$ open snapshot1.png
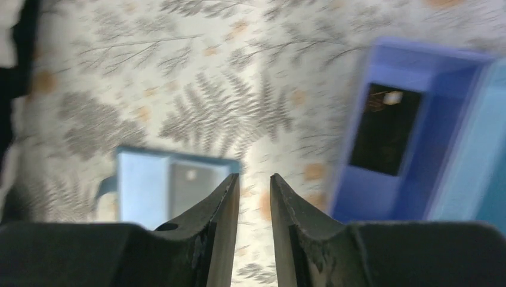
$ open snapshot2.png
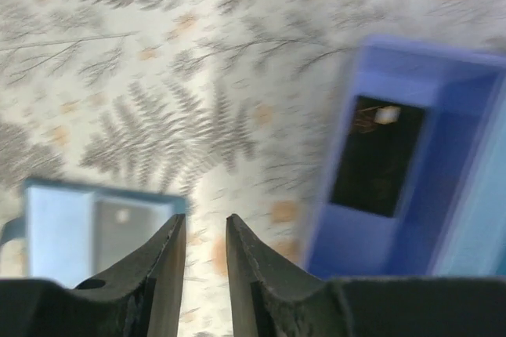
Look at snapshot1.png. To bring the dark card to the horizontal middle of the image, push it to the left.
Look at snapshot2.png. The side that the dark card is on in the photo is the right.
